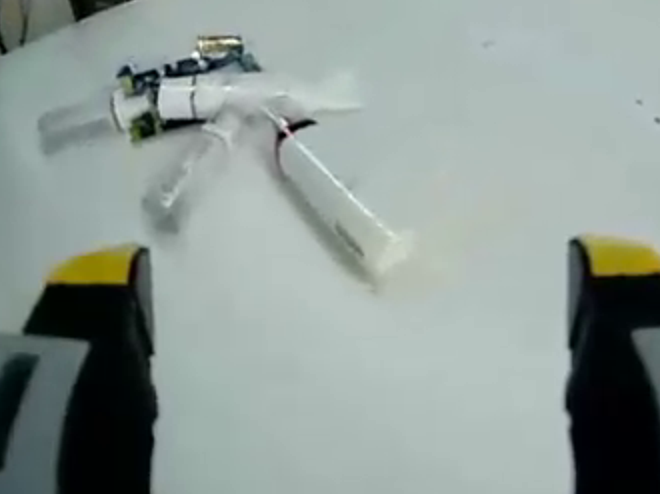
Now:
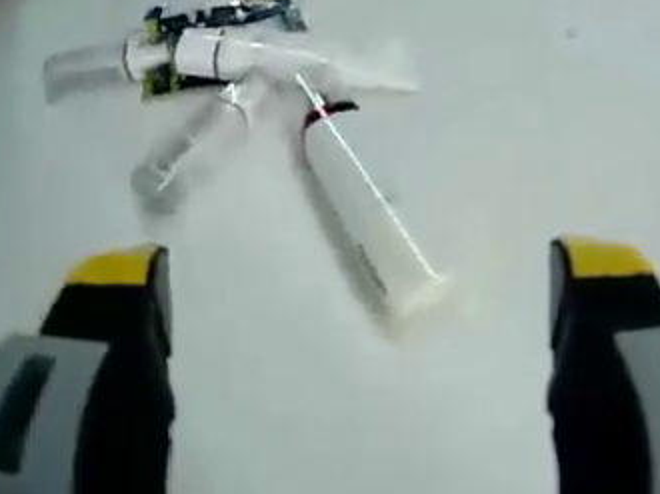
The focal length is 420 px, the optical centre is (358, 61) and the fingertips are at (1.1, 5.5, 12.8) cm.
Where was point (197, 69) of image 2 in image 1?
[177, 112]
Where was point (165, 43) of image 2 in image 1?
[144, 94]
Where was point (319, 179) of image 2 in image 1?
[294, 185]
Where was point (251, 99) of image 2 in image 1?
[227, 130]
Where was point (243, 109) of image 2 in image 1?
[223, 138]
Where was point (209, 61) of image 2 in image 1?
[187, 104]
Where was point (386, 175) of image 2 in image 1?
[346, 169]
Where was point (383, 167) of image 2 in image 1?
[343, 165]
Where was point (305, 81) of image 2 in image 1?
[270, 110]
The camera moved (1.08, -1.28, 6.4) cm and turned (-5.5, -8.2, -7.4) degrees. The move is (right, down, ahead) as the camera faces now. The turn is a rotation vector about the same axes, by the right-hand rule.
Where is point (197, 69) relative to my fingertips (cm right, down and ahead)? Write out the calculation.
Same point in image 1: (177, 112)
Lens distortion: too large to triangulate
Depth ~ 30.2 cm
Right of the camera ~ -12.3 cm
Down from the camera ~ 0.6 cm
From the fingertips = (right, down, depth) - fingertips = (-12.3, 0.6, 30.2) - (1.1, 5.5, 12.8) = (-13.4, -4.9, 17.4) cm
Would the fingertips close on that exact spot? no
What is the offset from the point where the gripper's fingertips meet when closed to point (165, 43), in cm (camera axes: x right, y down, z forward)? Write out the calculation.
Same point in image 1: (144, 94)
Lens distortion: too large to triangulate
Depth ~ 32.1 cm
Right of the camera ~ -16.0 cm
Down from the camera ~ -1.5 cm
From the fingertips = (right, down, depth) - fingertips = (-16.0, -1.5, 32.1) - (1.1, 5.5, 12.8) = (-17.1, -7.0, 19.3) cm
Would the fingertips close on that exact spot? no
